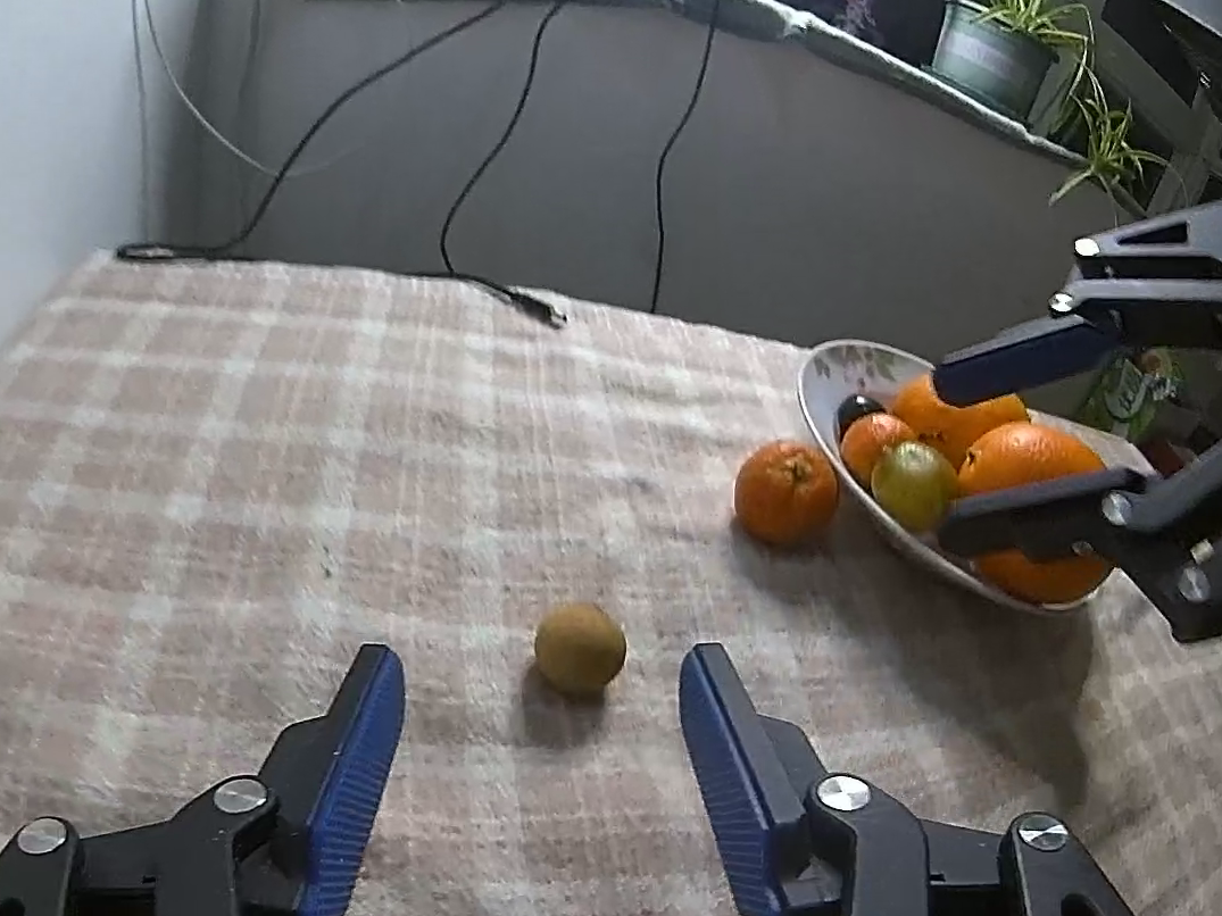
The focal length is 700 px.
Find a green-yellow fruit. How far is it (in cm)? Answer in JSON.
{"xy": [911, 481], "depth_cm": 23.1}
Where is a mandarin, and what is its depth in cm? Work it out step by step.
Pixel: (784, 491)
Endpoints: (786, 439), (786, 549)
Span in the image = 549 − 439 = 110 px
Actual span ≈ 4.1 cm
Depth = focal length × actual span ÷ span in the image = 700 × 4.1 ÷ 110 = 26.1 cm
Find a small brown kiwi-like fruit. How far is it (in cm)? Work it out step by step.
Pixel: (580, 648)
Endpoints: (539, 621), (615, 679)
Span in the image = √((615 − 539)² + (679 − 621)²) = 96 px
Actual span ≈ 2.6 cm
Depth = focal length × actual span ÷ span in the image = 700 × 2.6 ÷ 96 = 19.0 cm
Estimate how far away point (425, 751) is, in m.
0.166
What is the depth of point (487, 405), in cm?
27.6
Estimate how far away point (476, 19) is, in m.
0.438
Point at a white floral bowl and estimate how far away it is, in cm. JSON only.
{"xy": [823, 383], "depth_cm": 30.8}
